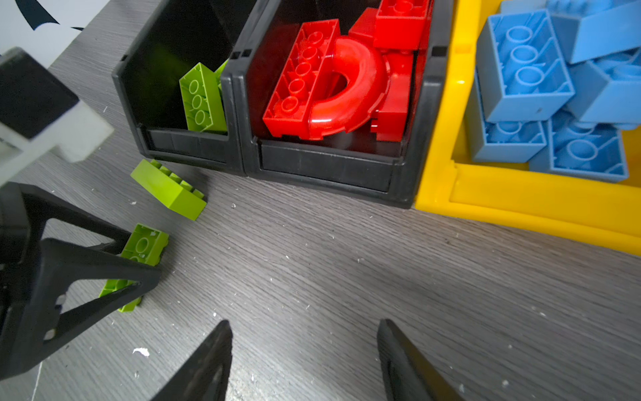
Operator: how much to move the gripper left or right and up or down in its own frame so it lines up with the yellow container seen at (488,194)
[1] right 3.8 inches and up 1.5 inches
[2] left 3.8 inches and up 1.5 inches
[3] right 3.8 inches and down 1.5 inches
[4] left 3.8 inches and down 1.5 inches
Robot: 1
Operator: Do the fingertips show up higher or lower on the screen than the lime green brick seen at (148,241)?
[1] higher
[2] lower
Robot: 2
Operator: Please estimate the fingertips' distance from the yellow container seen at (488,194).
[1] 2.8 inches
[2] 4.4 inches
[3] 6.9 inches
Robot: 2
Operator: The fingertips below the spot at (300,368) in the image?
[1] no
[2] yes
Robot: 1
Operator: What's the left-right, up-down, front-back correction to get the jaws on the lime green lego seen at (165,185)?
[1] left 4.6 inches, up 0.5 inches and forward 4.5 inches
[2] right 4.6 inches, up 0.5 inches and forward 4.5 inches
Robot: 1
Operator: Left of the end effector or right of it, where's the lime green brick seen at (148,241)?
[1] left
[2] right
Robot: 1
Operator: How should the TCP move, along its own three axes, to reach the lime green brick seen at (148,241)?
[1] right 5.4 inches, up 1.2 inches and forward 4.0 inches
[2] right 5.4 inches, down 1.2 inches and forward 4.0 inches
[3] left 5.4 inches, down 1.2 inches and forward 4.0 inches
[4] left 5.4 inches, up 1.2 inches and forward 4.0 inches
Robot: 3
